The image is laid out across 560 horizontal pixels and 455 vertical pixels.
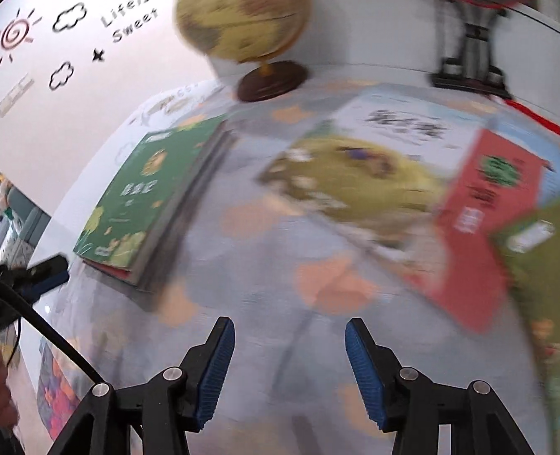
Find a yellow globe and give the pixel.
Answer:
(243, 9)

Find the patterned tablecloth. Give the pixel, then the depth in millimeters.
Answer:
(285, 263), 203 millimeters

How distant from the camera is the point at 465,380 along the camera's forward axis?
0.11 meters

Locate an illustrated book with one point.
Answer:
(368, 167)

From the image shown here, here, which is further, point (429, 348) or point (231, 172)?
point (231, 172)

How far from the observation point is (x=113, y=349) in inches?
8.13

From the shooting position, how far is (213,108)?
16.80 inches

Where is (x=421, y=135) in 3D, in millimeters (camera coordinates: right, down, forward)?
(150, -103, 232)

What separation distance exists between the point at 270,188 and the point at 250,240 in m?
0.06

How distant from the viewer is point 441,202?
0.18 m

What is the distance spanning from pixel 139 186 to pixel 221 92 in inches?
11.51

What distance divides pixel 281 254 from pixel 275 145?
14.6 centimetres

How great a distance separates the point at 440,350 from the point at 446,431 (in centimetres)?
6.0

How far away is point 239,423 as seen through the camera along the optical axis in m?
0.14

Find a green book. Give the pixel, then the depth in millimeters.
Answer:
(131,201), 280 millimeters

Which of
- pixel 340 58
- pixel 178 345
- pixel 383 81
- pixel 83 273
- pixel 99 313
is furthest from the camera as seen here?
pixel 340 58

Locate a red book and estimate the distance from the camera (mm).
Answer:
(489, 221), 160 mm

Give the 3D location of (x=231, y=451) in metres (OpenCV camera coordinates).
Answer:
(-0.037, 0.161, 0.131)

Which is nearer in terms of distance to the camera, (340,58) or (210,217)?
(210,217)

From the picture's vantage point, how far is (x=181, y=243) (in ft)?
0.82

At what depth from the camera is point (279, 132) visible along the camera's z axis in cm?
30.6

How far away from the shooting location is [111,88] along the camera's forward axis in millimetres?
1145
